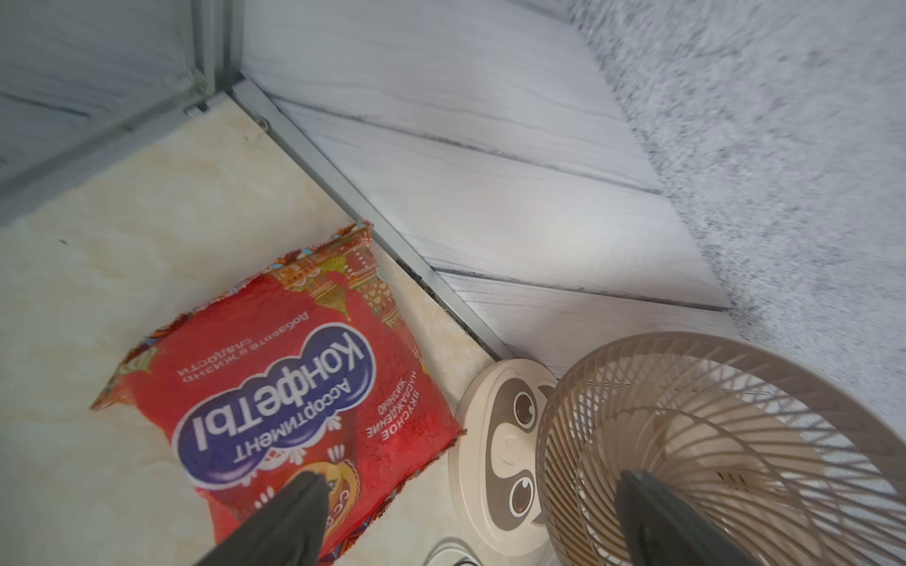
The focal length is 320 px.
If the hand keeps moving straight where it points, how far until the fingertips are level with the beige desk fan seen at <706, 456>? 9 cm
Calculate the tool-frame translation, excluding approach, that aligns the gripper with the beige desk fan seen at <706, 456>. Right by 18 cm, down by 12 cm
